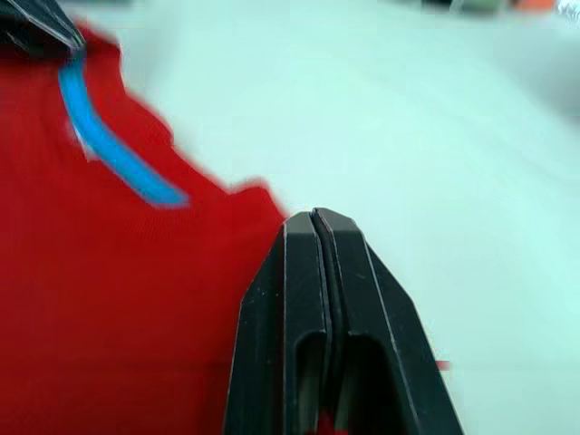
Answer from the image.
How much distance separates the camera from the spot at pixel column 47, row 91?
=> Roughly 6.0 in.
Estimate the distance from the camera to the spot at pixel column 395, row 293.
=> The depth is 2.5 in.
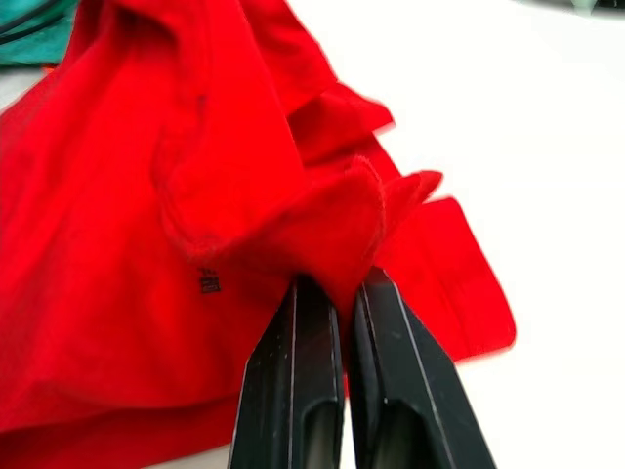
How much distance separates the camera from the spot at pixel column 445, row 238?
=> Roughly 7.2 in.
Estimate the distance from the camera to the spot at pixel column 57, row 176.
=> The depth is 6.1 in.
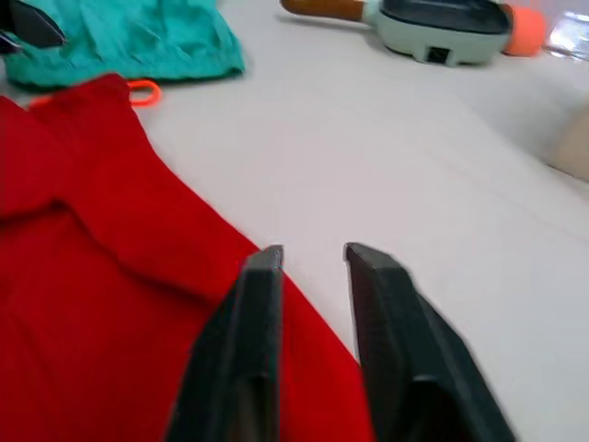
How much distance separates the camera from the spot at pixel column 237, row 316?
=> Roughly 2.6 in.
Estimate the distance from the camera to the spot at pixel column 90, row 89.
=> The depth is 12.2 in.
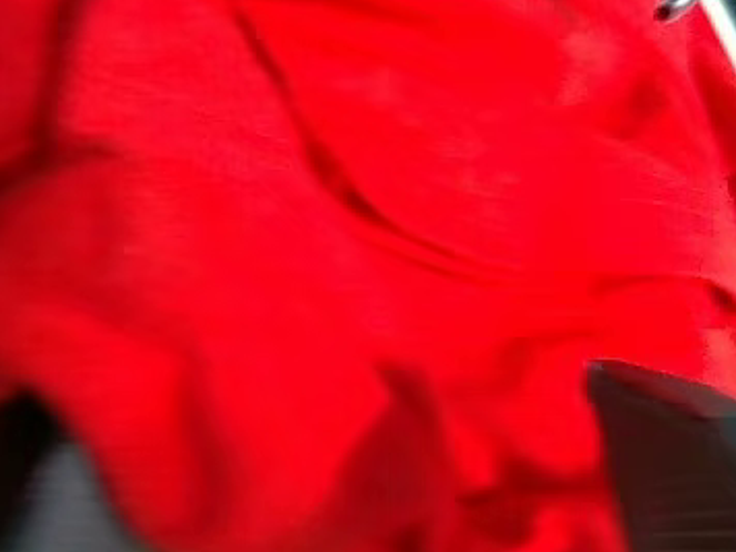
How much distance separates the camera from the spot at pixel column 36, row 354?
=> Roughly 2.9 in.
Estimate the distance from the camera to the spot at pixel column 350, row 125.
=> The depth is 5.5 in.
